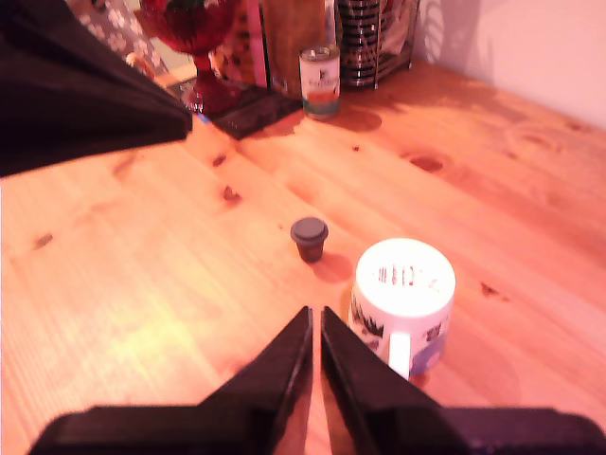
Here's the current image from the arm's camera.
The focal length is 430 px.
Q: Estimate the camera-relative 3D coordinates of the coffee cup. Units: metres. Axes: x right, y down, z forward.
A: (0.066, 0.040, 0.293)
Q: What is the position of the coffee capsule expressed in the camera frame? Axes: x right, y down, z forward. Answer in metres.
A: (0.001, 0.008, 0.397)
